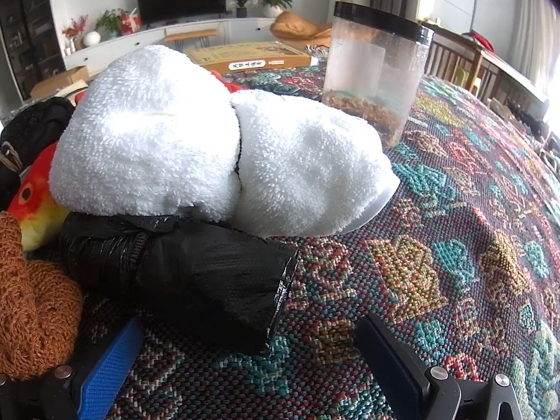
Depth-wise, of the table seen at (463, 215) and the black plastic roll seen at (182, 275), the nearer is the black plastic roll.
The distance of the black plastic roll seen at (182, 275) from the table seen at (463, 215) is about 7.9 inches.
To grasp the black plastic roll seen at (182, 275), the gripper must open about 1.5 inches.
